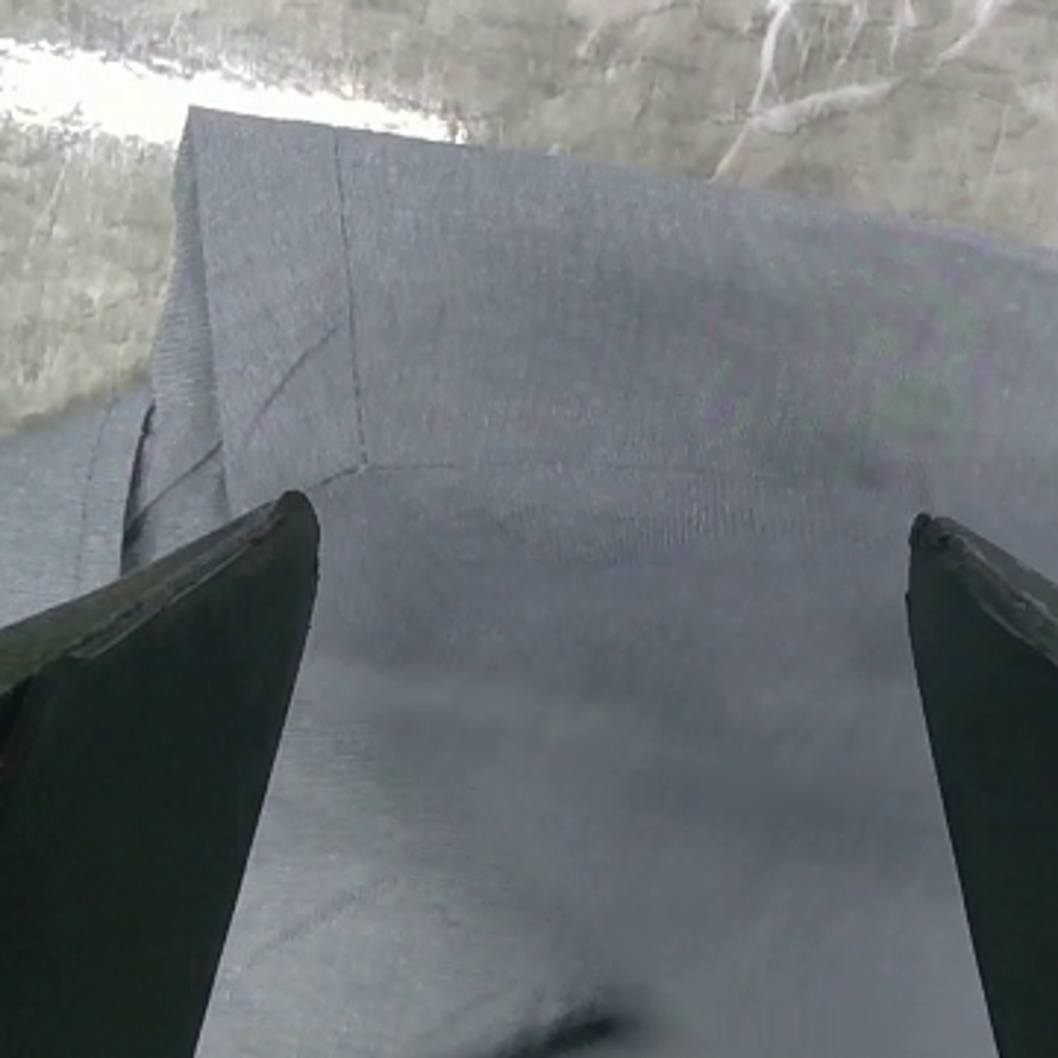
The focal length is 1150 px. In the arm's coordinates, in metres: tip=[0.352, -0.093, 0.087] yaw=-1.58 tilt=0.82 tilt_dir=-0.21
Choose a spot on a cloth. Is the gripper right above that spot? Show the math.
Cloth: pixel (615, 427)
Spot straight below the gripper: (550, 465)
Offset right in the picture ≈ 0.013 m
Offset up in the picture ≈ 0.007 m
Picture right, in the arm's axes = (cos(yaw), sin(yaw)) = (cos(-1.58), sin(-1.58)) = (-0.009, -1.000)
Picture up, in the arm's axes = (-sin(yaw), cos(yaw)) = (1.000, -0.009)
Move = offset right · picture right + offset up · picture up = 0.013 · (-0.009, -1.000) + 0.007 · (1.000, -0.009) = (0.007, -0.013) m
New position = tip + move = (0.352, -0.093) + (0.007, -0.013) = (0.359, -0.106) m
Distance to move = √(0.007² + (-0.013)²) = 0.015 m
Lined up (within 0.02 m)? 0.015 < 0.02, so yes
